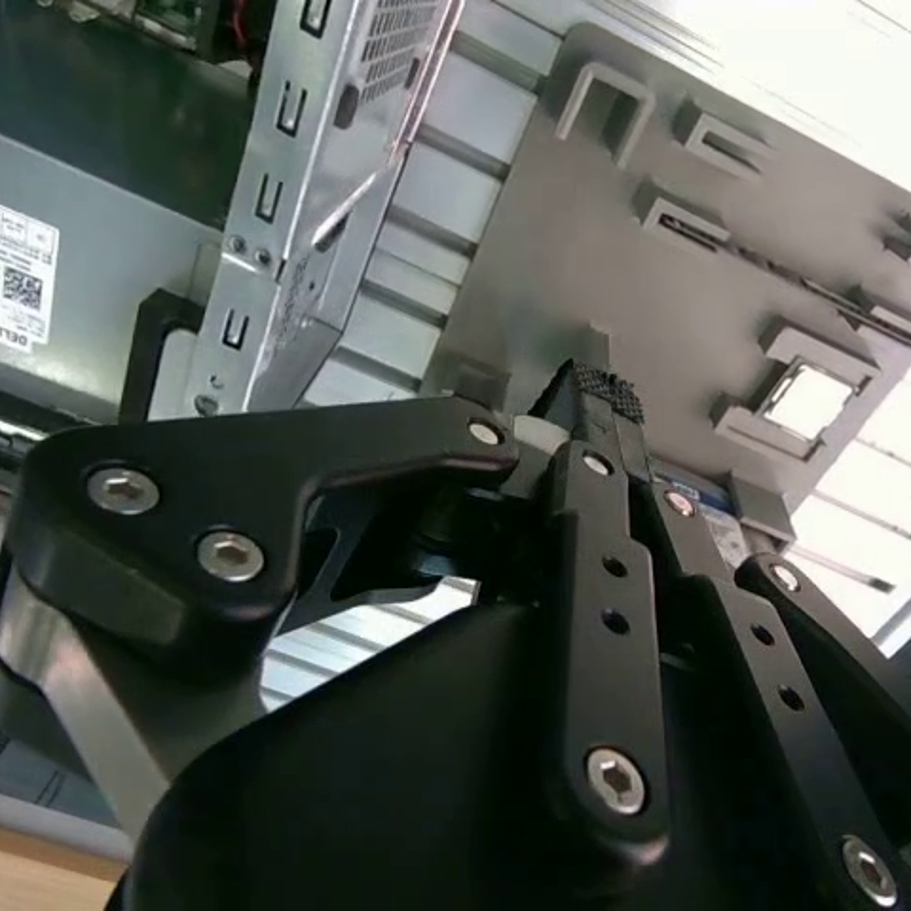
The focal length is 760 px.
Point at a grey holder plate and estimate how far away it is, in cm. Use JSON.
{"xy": [583, 274], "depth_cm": 35.6}
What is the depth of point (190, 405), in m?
0.21
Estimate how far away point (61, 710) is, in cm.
7.5
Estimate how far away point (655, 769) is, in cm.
6.9
